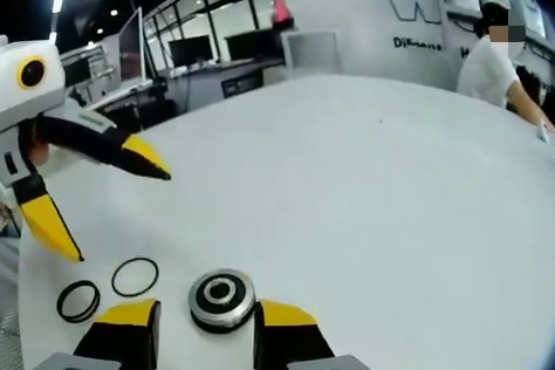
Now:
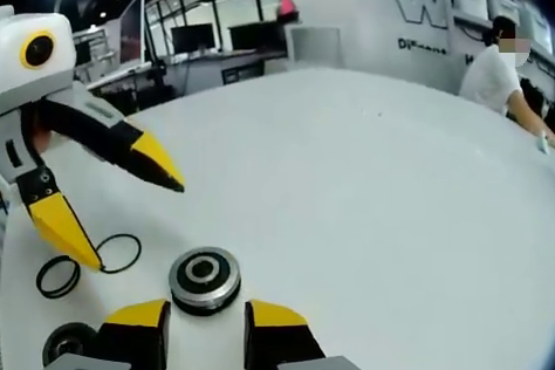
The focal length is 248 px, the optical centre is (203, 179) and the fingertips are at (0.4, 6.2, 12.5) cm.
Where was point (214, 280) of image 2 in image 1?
[231, 301]
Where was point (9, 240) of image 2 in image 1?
[24, 263]
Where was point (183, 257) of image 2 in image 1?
[200, 279]
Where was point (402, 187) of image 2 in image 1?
[403, 194]
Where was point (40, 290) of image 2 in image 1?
[61, 315]
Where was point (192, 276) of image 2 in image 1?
[210, 298]
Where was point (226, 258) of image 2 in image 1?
[241, 278]
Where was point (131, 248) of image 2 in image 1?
[149, 272]
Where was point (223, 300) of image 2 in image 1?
[240, 319]
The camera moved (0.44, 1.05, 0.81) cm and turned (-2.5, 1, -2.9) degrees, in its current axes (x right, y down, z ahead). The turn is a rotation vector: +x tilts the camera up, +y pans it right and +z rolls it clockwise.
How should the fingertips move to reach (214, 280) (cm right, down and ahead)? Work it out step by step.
Same point in image 1: (231, 301)
Lens distortion: too large to triangulate
Depth: about 13.1 cm
Right of the camera: about 0.6 cm
Down from the camera: about 5.7 cm
From the fingertips = (right, down, depth) - fingertips = (0.6, 5.7, 13.1) - (0.4, 6.2, 12.5) = (0.2, -0.5, 0.6) cm
Between the fingers? maybe
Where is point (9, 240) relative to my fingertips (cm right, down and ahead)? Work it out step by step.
Same point in image 1: (24, 263)
Lens distortion: too large to triangulate
Depth: about 21.9 cm
Right of the camera: about -22.6 cm
Down from the camera: about 7.1 cm
From the fingertips = (right, down, depth) - fingertips = (-22.6, 7.1, 21.9) - (0.4, 6.2, 12.5) = (-23.0, 0.9, 9.4) cm
Between the fingers? no
